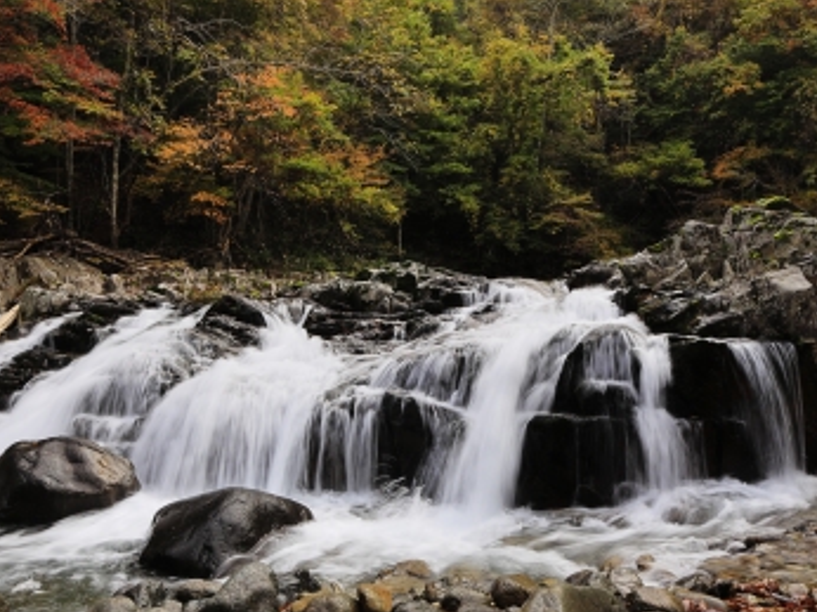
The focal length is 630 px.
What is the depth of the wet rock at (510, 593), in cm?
421.5
